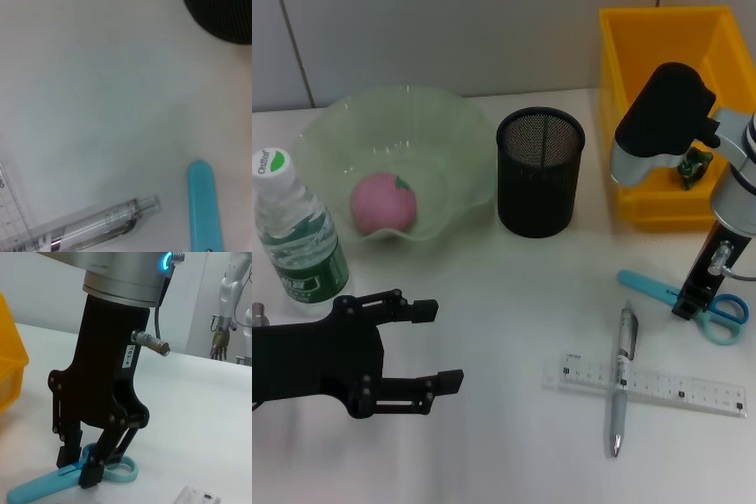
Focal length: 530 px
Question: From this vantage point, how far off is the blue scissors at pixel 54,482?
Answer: 41.5 centimetres

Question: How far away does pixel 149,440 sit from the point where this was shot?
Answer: 53.2 centimetres

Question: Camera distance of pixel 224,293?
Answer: 243.3 centimetres

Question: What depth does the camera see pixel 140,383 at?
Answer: 67.2 centimetres

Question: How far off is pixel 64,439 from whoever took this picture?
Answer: 42.6 centimetres

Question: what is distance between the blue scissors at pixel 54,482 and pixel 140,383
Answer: 27.7 centimetres

